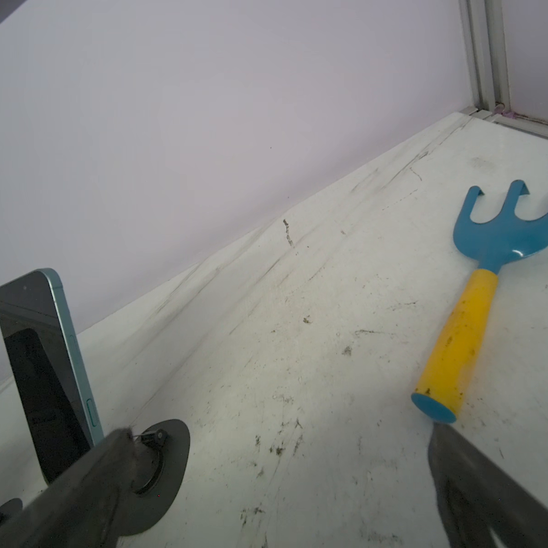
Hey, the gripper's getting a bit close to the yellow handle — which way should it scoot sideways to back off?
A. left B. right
A. left
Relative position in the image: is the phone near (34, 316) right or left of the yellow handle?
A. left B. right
A. left
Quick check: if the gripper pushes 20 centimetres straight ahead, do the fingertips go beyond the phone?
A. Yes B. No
A. Yes
